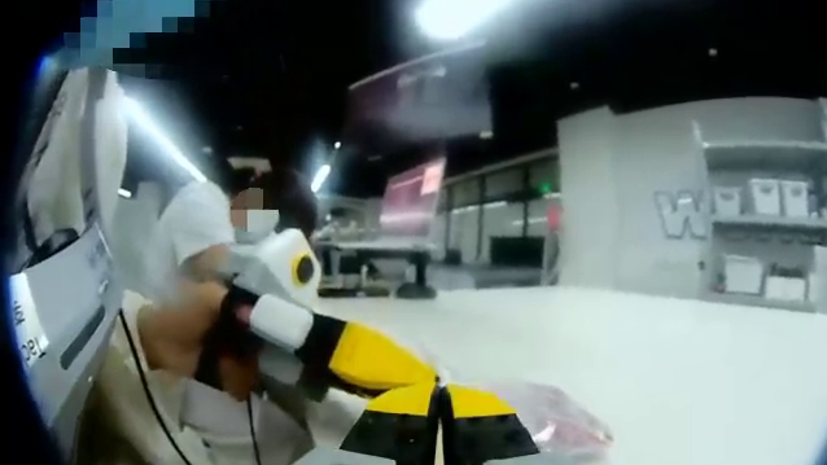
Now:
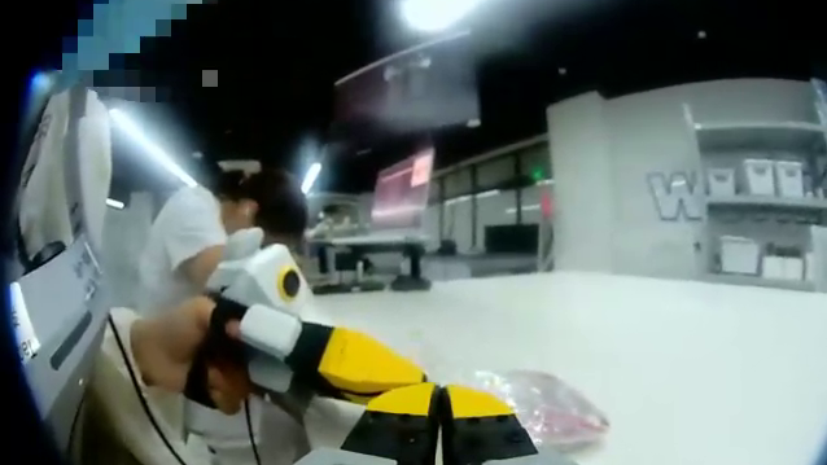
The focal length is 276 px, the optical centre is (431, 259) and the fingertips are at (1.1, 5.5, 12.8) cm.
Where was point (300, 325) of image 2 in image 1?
[311, 317]
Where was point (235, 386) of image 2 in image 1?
[244, 378]
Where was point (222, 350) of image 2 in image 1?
[231, 340]
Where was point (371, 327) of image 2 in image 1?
[381, 325]
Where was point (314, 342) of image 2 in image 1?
[326, 335]
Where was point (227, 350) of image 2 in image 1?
[236, 340]
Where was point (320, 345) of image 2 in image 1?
[332, 338]
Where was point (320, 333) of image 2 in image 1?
[333, 326]
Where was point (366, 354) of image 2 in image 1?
[376, 350]
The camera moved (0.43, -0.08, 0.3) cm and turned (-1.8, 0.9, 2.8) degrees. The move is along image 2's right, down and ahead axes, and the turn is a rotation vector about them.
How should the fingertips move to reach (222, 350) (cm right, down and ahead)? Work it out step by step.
Same point in image 1: (231, 340)
Lens distortion: too large to triangulate
Depth ≈ 14.0 cm
Right of the camera ≈ -14.3 cm
Down from the camera ≈ 6.3 cm
Offset = (right, down, depth) - fingertips = (-14.3, 6.3, 14.0) - (1.1, 5.5, 12.8) = (-15.4, 0.8, 1.2) cm
Is that point where the fingertips would close? no
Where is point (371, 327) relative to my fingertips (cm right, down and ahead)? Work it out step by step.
Same point in image 1: (381, 325)
Lens distortion: small
With the camera's turn undone = (381, 325) rotated by (1.8, -0.9, -2.8) degrees = (380, 319)
Shift in x = 380 - 371 = 9 px, too small to triangulate
Depth ≈ 36.6 cm
Right of the camera ≈ -8.4 cm
Down from the camera ≈ 9.4 cm
Offset = (right, down, depth) - fingertips = (-8.4, 9.4, 36.6) - (1.1, 5.5, 12.8) = (-9.5, 3.9, 23.8) cm
Is that point where the fingertips would close? no
